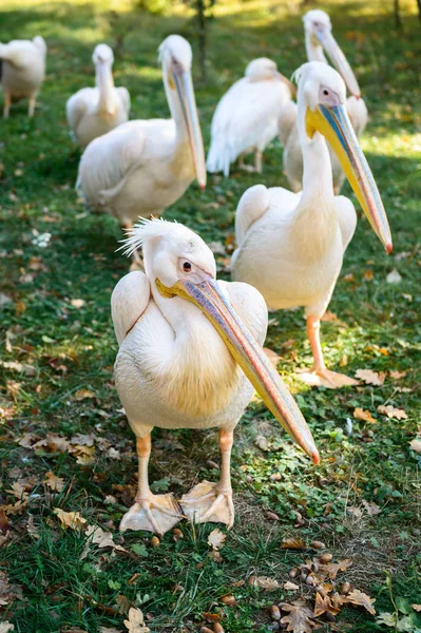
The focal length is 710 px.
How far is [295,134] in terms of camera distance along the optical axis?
564 centimetres

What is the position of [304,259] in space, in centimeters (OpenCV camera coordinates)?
(50, -30, 373)

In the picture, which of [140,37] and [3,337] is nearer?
[3,337]

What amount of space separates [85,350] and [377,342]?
1805 millimetres

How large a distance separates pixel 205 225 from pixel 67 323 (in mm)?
1927

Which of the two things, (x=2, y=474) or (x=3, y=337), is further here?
(x=3, y=337)

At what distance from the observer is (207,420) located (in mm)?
2818

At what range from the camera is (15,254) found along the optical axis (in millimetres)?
5355

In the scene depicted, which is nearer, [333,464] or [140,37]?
[333,464]

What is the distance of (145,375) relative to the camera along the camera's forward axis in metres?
2.75

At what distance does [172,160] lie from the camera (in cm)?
497

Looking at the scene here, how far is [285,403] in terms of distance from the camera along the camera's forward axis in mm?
2588

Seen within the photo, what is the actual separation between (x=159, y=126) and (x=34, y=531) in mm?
3286

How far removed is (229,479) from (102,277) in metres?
2.44

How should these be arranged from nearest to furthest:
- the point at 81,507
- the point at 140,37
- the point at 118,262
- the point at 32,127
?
1. the point at 81,507
2. the point at 118,262
3. the point at 32,127
4. the point at 140,37

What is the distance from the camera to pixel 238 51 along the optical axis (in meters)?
11.5

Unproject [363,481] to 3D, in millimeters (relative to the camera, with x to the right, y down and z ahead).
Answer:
(714, 770, 3297)

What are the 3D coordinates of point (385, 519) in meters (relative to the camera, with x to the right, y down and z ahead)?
(0.76, 0.88, 3.06)

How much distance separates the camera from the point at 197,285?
2715 millimetres

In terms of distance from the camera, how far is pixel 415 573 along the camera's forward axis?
9.04 ft

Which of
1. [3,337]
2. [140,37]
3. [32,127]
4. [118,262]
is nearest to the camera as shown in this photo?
[3,337]

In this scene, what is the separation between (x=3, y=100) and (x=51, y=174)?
268cm

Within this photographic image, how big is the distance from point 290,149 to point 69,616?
13.6 ft
